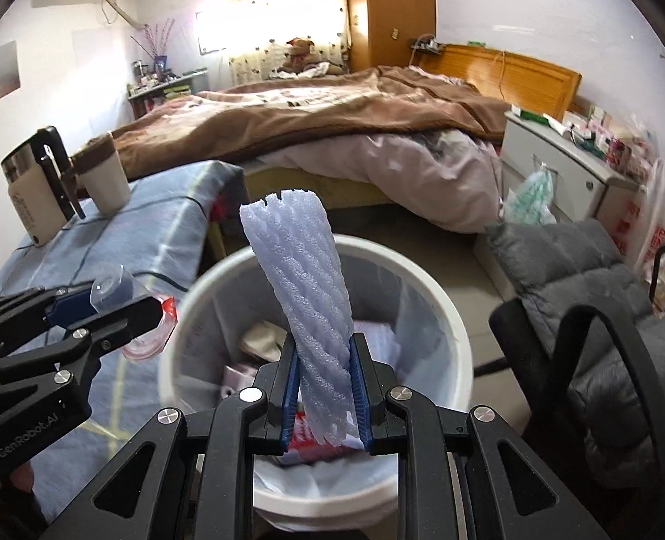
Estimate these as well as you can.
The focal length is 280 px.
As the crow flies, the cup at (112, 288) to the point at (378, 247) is 221 mm.
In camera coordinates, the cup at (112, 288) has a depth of 105 mm.
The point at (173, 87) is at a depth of 1811 mm.
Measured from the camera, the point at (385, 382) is 84 mm away.
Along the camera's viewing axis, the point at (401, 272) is 248 mm out.
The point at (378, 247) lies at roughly 261 mm from the camera.
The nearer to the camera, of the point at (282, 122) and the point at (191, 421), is the point at (191, 421).
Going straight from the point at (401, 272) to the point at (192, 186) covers 341 mm.
